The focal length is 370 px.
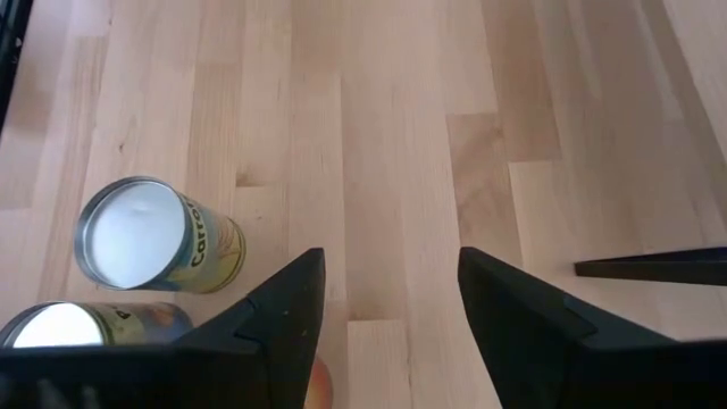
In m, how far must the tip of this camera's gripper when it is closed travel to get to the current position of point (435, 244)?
0.20

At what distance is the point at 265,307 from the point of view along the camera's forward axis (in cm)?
6.7

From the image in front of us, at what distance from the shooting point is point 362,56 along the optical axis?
348mm

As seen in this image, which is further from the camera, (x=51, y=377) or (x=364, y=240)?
(x=364, y=240)

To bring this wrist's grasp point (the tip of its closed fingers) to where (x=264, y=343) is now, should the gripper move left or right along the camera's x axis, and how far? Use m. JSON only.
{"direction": "left", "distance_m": 0.026}

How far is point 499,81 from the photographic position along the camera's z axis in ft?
1.09

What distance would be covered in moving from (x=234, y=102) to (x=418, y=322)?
0.834 ft

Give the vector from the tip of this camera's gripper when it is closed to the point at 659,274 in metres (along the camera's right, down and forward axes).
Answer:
(0.151, 0.021, 0.089)

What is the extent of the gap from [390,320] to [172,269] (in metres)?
0.16

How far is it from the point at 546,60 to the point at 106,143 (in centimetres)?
41.6

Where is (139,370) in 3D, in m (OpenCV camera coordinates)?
(-0.021, 0.016, 0.034)

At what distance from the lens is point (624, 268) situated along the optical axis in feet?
0.75

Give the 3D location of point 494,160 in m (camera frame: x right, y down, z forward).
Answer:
(0.113, -0.035, 0.313)

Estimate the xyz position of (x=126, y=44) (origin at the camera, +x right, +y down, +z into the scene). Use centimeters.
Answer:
(-23.9, -15.9, 36.8)

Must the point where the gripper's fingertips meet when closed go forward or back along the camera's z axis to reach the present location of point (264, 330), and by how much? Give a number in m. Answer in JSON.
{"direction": "back", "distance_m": 0.050}

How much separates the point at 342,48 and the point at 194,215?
0.710ft

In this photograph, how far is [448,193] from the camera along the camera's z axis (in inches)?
12.13

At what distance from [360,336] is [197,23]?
13.44 inches

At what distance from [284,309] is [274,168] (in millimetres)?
269

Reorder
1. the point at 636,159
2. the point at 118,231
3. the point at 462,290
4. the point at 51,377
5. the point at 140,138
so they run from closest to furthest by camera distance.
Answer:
the point at 51,377 → the point at 462,290 → the point at 118,231 → the point at 636,159 → the point at 140,138

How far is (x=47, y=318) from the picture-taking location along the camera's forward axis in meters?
0.20

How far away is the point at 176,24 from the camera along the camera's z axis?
37.1 centimetres

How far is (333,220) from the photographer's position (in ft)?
1.01

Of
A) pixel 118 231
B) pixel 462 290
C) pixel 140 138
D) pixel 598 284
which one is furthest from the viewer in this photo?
pixel 140 138

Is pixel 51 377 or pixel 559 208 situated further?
pixel 559 208

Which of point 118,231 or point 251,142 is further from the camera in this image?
point 251,142

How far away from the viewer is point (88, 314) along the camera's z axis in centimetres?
20.3
